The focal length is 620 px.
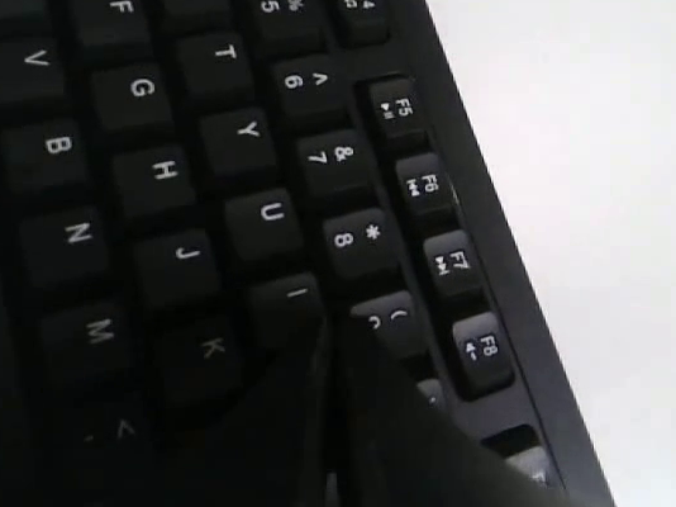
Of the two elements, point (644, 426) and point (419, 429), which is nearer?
point (419, 429)

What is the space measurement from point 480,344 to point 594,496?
0.040 meters

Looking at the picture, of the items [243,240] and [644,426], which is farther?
[644,426]

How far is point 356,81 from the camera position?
0.146 metres

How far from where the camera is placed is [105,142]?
0.127m

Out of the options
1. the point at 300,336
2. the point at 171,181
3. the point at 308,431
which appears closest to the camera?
the point at 308,431

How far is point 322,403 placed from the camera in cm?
8.9

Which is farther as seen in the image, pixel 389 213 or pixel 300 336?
pixel 389 213

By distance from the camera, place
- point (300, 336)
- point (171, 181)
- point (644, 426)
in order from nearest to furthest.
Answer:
point (300, 336), point (171, 181), point (644, 426)

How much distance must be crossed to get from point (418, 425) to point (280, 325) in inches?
2.08

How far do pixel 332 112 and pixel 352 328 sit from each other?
0.181 feet

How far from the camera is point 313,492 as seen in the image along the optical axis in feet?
0.201

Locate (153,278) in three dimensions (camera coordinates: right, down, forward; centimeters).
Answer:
(-3.6, 0.5, 12.2)

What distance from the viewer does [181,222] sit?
127 mm

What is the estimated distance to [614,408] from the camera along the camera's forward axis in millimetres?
167

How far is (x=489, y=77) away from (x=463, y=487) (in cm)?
13.9

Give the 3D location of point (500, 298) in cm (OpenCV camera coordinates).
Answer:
(3.7, 1.0, 14.2)

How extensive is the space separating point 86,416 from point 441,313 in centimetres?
7.3

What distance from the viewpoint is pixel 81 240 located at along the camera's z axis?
0.397 ft

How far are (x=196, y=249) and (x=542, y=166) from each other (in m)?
0.102

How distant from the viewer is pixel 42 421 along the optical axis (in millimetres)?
113

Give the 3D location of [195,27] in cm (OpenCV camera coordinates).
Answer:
(-3.2, -5.1, 13.8)

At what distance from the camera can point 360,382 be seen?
0.090 metres
